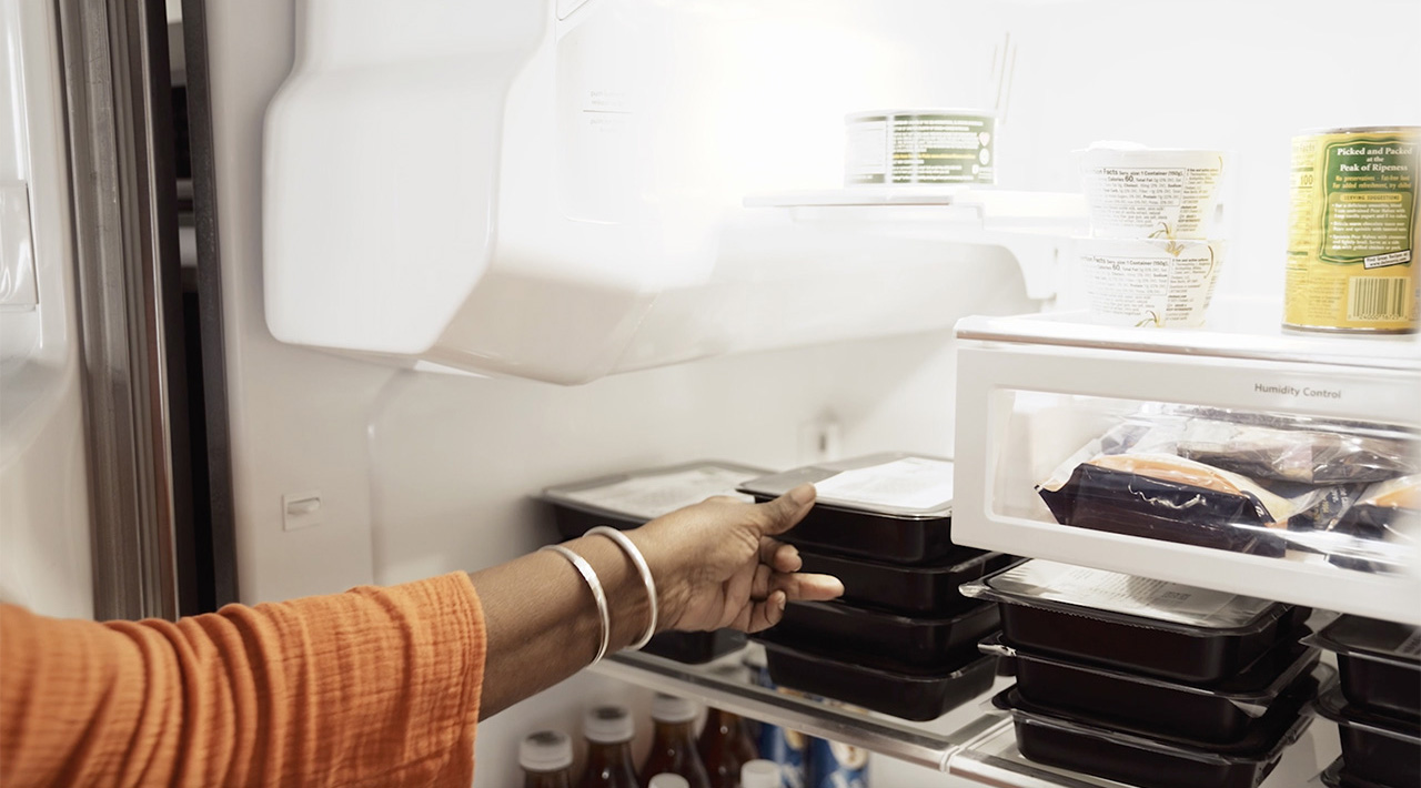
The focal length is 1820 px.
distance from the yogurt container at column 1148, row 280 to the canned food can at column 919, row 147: 18.6 cm.
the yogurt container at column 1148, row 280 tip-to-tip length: 7.9 cm.
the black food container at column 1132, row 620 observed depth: 105.0 cm.
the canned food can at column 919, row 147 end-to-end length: 9.4 cm.
